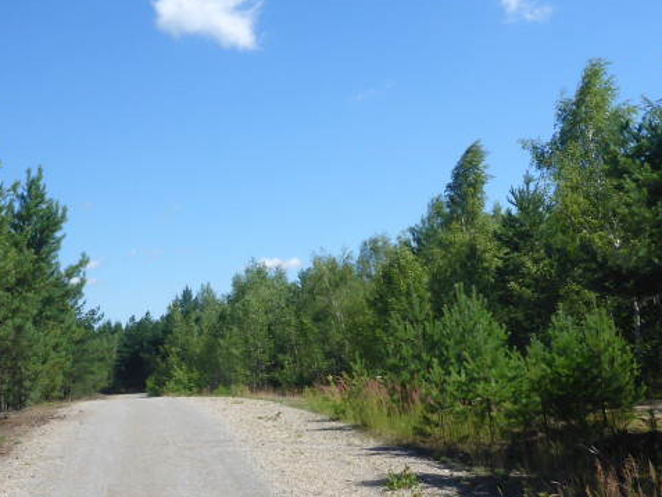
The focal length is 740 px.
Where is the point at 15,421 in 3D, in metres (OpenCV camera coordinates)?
(-12.23, 6.72, 27.52)

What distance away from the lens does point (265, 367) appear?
165ft

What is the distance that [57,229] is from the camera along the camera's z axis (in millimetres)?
30315

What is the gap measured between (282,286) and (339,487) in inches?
2112

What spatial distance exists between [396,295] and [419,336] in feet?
39.7

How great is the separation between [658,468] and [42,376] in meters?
25.6

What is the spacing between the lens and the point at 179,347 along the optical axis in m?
65.7

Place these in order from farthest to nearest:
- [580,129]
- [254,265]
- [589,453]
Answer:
[254,265]
[580,129]
[589,453]

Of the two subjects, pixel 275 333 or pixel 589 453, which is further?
pixel 275 333

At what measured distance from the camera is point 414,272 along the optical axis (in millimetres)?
31520

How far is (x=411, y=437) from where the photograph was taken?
57.9 ft

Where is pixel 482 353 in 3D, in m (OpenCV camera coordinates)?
(2.99, 2.12, 14.96)

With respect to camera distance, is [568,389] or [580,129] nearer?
[568,389]

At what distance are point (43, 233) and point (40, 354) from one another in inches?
230

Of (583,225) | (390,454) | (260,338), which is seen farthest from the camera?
(260,338)

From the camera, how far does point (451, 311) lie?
16377 millimetres

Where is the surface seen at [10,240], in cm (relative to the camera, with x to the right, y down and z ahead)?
(-1176, -26, 2615)

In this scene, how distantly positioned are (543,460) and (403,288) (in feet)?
54.1

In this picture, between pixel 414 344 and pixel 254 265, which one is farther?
pixel 254 265

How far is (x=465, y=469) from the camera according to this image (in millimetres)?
13569

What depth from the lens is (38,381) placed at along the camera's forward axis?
3011cm

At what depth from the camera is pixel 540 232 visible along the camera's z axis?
26.5 metres

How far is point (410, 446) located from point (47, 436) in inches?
429
